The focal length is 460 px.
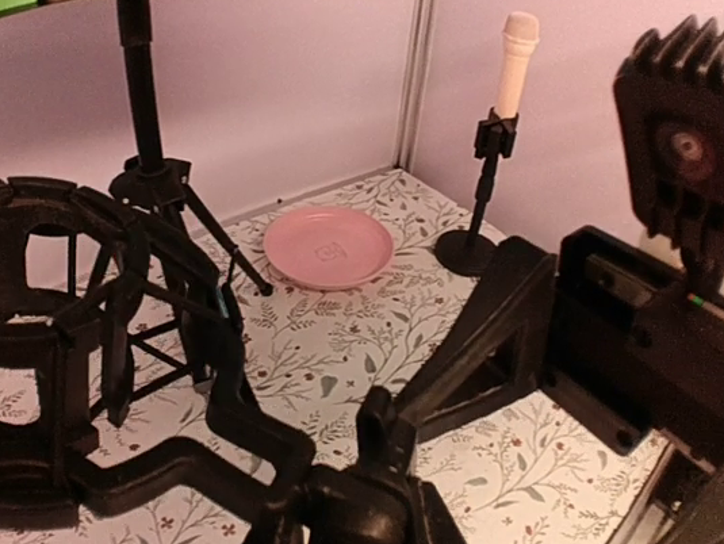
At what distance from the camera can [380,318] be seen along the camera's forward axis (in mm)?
620

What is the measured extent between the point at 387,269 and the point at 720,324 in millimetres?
597

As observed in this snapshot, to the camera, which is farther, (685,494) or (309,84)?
(309,84)

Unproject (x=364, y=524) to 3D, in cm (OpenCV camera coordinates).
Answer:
(0.1, 4.4, 7.3)

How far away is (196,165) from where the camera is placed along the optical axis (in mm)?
681

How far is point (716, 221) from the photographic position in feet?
0.274

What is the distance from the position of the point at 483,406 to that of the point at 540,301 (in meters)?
0.044

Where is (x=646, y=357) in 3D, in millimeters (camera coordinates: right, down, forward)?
(89, 27, 124)

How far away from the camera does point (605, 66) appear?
22.99 inches

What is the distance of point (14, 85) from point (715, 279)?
0.660m

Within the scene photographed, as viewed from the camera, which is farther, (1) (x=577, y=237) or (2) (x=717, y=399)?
(1) (x=577, y=237)

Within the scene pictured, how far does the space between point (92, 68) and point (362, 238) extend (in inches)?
18.84

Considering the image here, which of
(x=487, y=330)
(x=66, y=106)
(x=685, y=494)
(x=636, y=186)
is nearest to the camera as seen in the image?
(x=636, y=186)

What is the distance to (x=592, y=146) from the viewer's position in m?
0.656

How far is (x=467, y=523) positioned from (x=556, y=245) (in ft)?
1.752

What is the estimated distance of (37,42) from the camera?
1.360 ft

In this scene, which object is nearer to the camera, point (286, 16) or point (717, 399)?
point (717, 399)

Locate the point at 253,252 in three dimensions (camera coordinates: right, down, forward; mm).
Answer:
(-167, -30, 701)

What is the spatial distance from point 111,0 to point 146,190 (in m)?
0.353

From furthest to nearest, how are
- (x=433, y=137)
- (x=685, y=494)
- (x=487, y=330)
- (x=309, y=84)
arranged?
(x=433, y=137) → (x=309, y=84) → (x=685, y=494) → (x=487, y=330)

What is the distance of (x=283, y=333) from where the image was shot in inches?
22.93

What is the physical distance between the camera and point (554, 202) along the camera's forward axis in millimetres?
753

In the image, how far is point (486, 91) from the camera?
77.3cm
